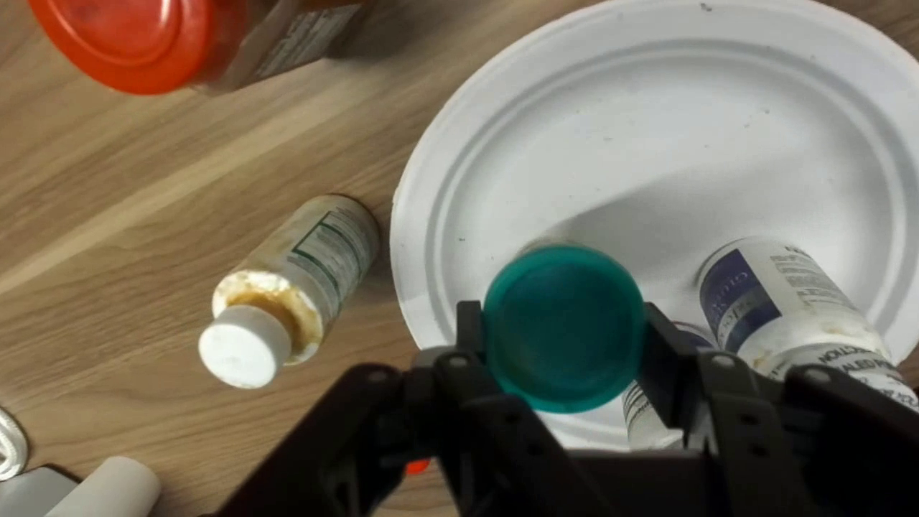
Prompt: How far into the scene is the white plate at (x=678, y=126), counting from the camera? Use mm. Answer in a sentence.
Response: The white plate at (x=678, y=126) lies at roughly 203mm from the camera.

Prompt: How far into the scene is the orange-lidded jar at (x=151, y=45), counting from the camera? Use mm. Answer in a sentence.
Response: The orange-lidded jar at (x=151, y=45) lies at roughly 113mm from the camera.

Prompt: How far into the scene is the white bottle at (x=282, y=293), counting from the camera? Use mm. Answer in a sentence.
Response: The white bottle at (x=282, y=293) lies at roughly 179mm from the camera.

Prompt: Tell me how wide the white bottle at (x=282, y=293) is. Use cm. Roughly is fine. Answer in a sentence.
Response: To grasp the white bottle at (x=282, y=293), the gripper must open about 4cm.

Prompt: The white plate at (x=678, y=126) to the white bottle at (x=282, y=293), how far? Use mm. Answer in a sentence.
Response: The segment joining the white plate at (x=678, y=126) and the white bottle at (x=282, y=293) has a length of 159mm.

